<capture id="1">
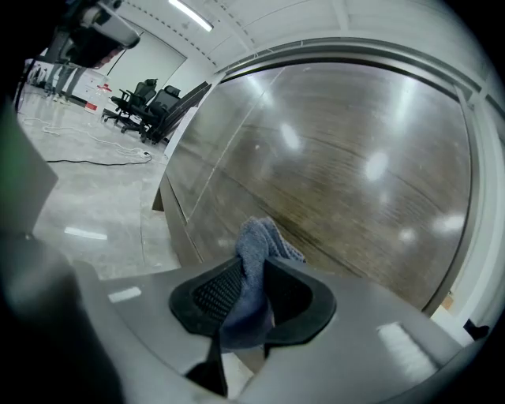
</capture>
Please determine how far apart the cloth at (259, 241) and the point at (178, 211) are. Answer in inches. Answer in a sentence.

The straight-line distance between the cloth at (259, 241) and the point at (178, 211) is 10.6 inches.

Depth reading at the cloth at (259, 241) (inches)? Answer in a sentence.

The cloth at (259, 241) sits 4.2 inches from the camera.

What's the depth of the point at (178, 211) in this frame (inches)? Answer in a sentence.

From the lens, the point at (178, 211) is about 11.0 inches away.

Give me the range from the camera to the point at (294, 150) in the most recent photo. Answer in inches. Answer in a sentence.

The estimated depth of the point at (294, 150) in the most recent photo from the camera is 5.4 inches.

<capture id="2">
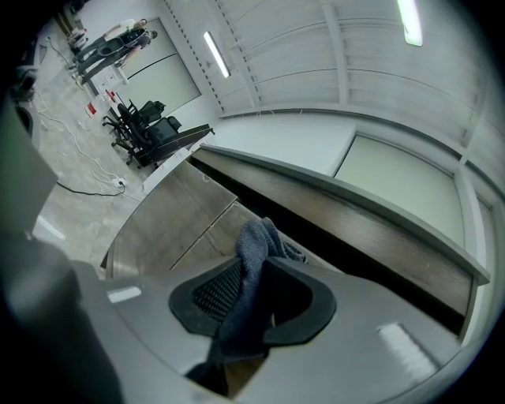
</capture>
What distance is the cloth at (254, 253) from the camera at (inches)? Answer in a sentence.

In camera coordinates, the cloth at (254, 253) has a depth of 3.9 inches.

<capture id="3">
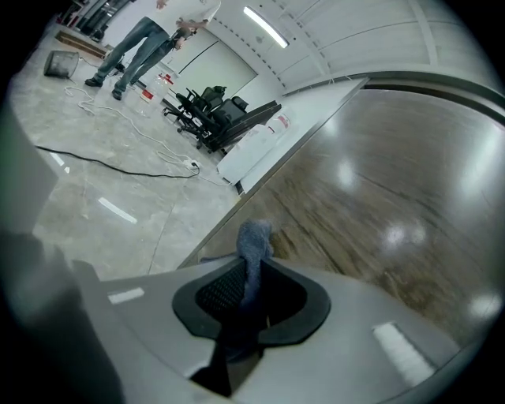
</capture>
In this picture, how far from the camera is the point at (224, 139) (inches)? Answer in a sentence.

The depth of the point at (224, 139) is 79.3 inches.

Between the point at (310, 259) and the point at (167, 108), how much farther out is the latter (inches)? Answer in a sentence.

How much farther the point at (167, 108) is than the point at (310, 259) from the camera: 55.2 inches.

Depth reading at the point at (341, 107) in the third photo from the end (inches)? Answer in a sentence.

The distance from the camera to the point at (341, 107) in the third photo from the end is 4.3 inches.

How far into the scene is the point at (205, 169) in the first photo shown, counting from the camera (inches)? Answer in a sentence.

The depth at the point at (205, 169) in the first photo shown is 9.7 inches.

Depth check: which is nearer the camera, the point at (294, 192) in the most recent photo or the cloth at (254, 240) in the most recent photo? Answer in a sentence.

Looking at the point at (294, 192) in the most recent photo and the cloth at (254, 240) in the most recent photo, the camera sits closer to the cloth at (254, 240) in the most recent photo.

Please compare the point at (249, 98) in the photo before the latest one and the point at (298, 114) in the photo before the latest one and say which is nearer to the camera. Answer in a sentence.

Looking at the point at (249, 98) in the photo before the latest one and the point at (298, 114) in the photo before the latest one, what sits nearer the lens is the point at (298, 114) in the photo before the latest one.

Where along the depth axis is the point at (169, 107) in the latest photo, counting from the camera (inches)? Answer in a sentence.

The point at (169, 107) in the latest photo appears at a camera distance of 84.4 inches.

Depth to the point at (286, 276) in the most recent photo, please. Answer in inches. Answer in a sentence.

The point at (286, 276) in the most recent photo lies at roughly 2.8 inches from the camera.

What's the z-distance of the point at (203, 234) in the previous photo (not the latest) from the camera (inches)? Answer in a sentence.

From where the picture was taken, the point at (203, 234) in the previous photo (not the latest) is about 6.5 inches away.

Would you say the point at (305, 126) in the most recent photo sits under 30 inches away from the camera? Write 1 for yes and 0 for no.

0

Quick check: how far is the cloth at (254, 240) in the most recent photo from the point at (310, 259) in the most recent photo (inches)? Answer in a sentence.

The distance from the cloth at (254, 240) in the most recent photo to the point at (310, 259) in the most recent photo is 1.9 inches.

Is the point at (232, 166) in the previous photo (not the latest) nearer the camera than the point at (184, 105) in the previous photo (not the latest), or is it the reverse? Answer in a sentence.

The nearer to the camera, of the point at (232, 166) in the previous photo (not the latest) and the point at (184, 105) in the previous photo (not the latest), is the point at (232, 166) in the previous photo (not the latest).

